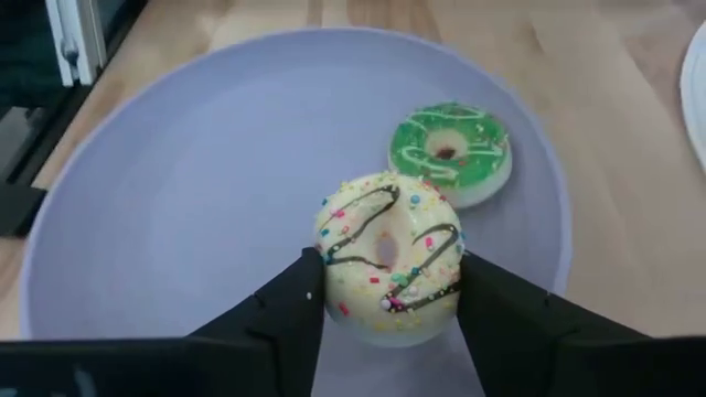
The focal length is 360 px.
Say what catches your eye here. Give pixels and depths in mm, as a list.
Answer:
- green donut (449,149): 139 mm
- lilac plate (199,175): 158 mm
- cream donut (385,259): 95 mm

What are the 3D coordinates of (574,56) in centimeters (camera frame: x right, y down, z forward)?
(12.2, -8.0, 19.8)

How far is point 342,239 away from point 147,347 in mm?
64

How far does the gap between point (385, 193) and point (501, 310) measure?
0.042m

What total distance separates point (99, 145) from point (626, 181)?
227 millimetres

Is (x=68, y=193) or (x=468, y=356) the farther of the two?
(x=68, y=193)

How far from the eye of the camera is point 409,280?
0.088 meters

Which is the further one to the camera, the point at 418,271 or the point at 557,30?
the point at 557,30

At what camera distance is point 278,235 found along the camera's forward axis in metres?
0.142

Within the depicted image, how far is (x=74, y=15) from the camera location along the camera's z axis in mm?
216

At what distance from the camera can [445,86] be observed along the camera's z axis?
16.1cm

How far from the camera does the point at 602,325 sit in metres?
0.061

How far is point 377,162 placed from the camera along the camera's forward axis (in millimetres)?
155

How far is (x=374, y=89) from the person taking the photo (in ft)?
0.564

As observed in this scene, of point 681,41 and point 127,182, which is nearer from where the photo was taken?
point 127,182

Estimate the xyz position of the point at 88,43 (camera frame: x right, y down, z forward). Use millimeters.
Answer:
(-169, -99, 223)

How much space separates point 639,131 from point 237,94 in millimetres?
193

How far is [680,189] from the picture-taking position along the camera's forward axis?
146 millimetres
